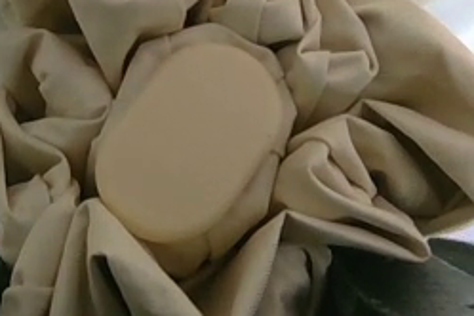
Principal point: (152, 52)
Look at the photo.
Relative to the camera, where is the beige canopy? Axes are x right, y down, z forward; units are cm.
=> (-0.5, 2.6, 7.7)
